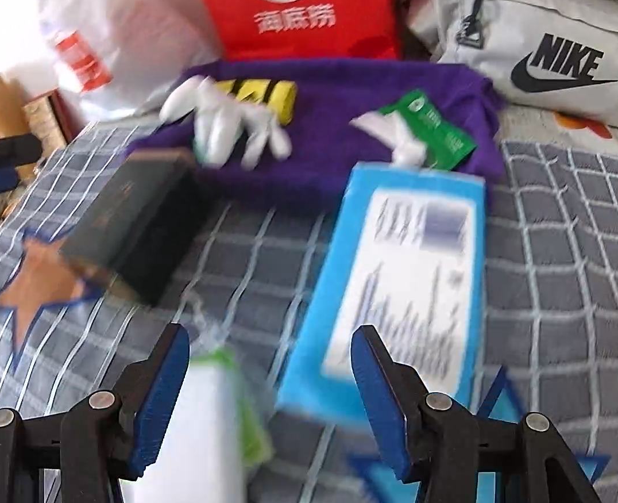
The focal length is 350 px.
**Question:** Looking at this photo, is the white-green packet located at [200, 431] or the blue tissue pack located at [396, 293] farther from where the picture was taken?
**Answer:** The blue tissue pack.

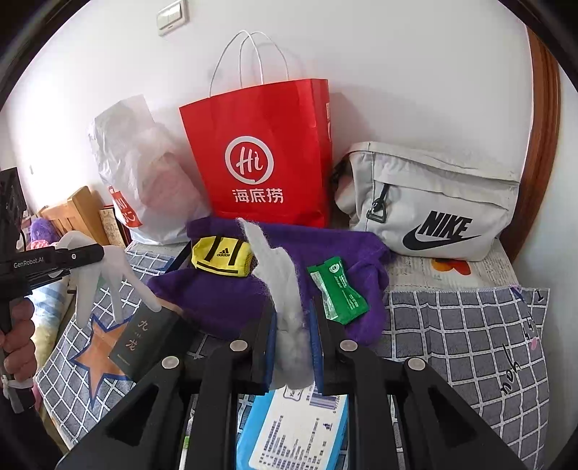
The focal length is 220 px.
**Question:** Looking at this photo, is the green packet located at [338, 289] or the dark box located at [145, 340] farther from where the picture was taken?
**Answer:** The green packet.

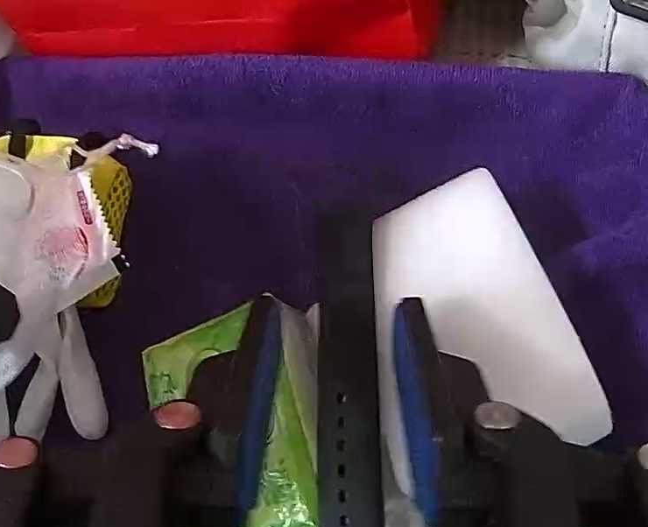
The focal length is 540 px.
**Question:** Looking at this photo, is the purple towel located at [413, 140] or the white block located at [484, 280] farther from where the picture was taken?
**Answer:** The purple towel.

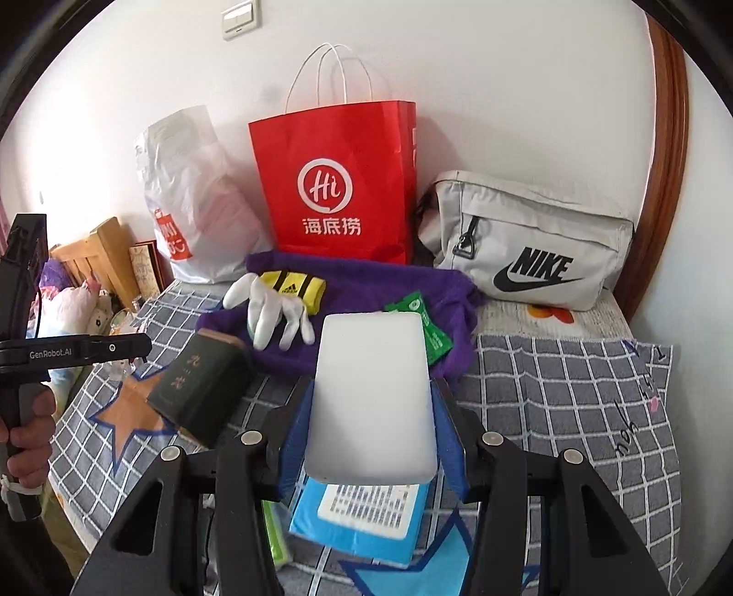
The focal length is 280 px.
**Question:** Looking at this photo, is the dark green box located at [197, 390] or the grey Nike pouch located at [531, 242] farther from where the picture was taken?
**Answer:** The grey Nike pouch.

